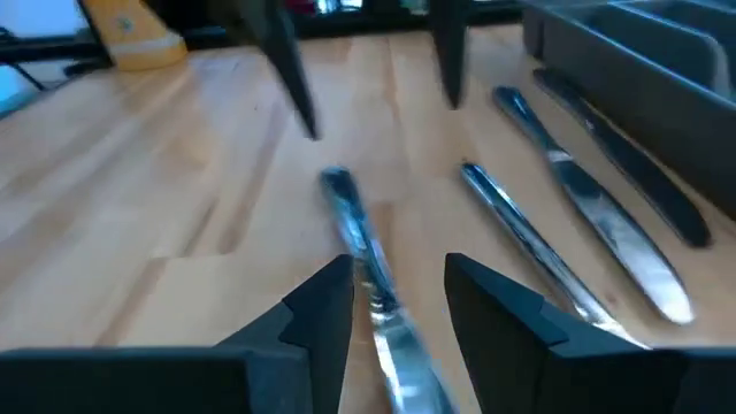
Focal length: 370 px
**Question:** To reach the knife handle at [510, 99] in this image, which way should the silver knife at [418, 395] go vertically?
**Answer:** up

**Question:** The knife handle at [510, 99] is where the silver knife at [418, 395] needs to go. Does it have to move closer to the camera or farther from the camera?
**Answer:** farther

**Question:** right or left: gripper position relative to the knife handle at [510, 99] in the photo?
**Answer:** left

